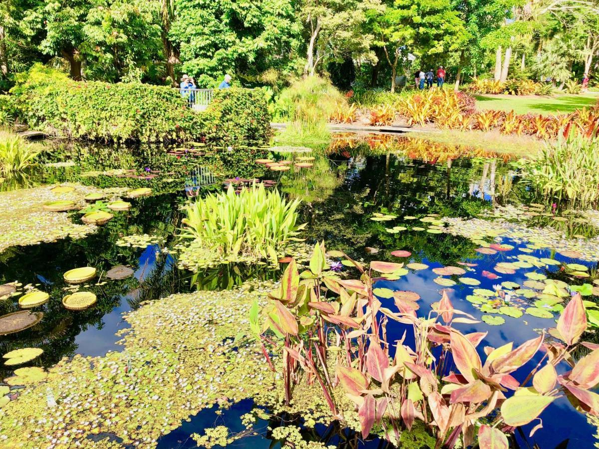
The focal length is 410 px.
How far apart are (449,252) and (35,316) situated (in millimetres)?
3669

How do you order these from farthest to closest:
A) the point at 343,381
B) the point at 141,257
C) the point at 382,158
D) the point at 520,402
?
the point at 382,158, the point at 141,257, the point at 343,381, the point at 520,402

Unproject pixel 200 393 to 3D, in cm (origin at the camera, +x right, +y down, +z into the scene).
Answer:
(-53, 90, 218)

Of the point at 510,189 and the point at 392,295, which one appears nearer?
the point at 392,295

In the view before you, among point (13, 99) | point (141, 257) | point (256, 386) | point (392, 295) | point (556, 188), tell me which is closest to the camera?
point (256, 386)

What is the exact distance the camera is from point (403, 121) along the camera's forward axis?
50.7 feet

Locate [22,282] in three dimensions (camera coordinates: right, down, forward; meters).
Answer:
(-2.30, 0.48, 3.42)

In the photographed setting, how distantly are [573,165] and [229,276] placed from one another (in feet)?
17.1

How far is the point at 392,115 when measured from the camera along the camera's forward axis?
50.0 feet

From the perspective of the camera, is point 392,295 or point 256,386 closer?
point 256,386

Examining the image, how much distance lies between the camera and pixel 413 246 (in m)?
4.33

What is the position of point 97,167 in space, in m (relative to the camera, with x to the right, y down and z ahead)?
(-3.95, -1.12, 8.02)

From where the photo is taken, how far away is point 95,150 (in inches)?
398

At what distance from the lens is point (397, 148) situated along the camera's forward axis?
35.8ft

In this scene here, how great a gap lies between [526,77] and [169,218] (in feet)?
98.1

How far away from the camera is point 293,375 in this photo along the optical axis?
223cm

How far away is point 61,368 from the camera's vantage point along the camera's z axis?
2.38m

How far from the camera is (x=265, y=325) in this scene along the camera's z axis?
2012 mm

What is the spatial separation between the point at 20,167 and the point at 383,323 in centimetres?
770

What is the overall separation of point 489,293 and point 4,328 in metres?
3.56

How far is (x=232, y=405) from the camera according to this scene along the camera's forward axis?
2.13 m

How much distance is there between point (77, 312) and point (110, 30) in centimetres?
1638

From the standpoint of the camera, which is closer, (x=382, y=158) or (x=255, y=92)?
(x=382, y=158)
